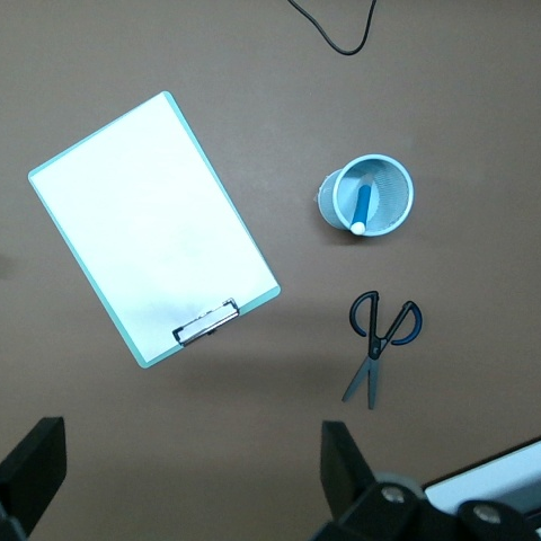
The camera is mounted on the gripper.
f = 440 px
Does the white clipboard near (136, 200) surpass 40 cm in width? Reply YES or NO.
NO
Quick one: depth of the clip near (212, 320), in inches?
Approximately 23.2 in.
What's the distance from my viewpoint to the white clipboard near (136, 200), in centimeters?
It's roughly 58.3 cm from the lens.
